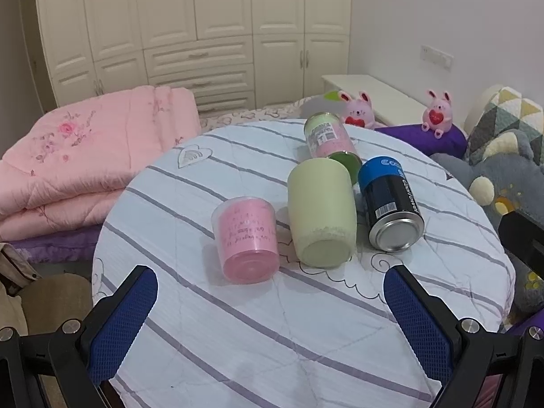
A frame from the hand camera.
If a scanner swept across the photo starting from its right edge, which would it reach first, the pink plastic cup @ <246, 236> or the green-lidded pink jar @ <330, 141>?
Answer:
the green-lidded pink jar
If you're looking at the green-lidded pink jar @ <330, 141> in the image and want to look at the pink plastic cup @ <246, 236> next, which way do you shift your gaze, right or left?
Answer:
left
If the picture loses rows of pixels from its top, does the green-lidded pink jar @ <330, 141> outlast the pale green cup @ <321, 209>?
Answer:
no
